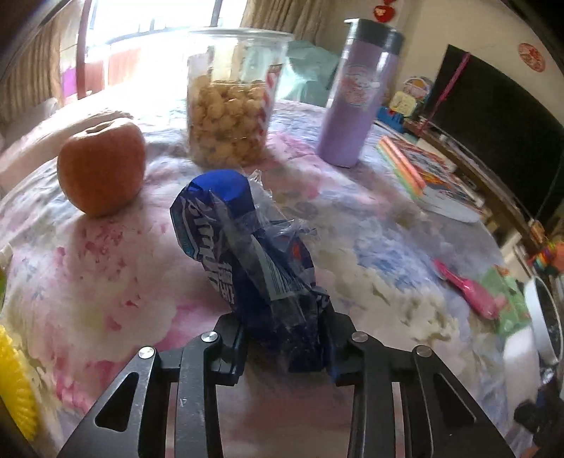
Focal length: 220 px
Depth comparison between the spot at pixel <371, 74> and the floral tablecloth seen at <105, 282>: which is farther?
the spot at pixel <371, 74>
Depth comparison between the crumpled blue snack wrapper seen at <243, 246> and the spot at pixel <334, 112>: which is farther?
the spot at pixel <334, 112>
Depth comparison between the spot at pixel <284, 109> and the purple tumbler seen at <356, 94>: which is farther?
the spot at pixel <284, 109>
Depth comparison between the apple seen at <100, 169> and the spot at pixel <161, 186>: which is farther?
the spot at pixel <161, 186>
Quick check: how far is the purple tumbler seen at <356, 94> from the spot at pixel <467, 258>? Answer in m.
0.232 m
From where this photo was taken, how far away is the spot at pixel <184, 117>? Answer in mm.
295 mm
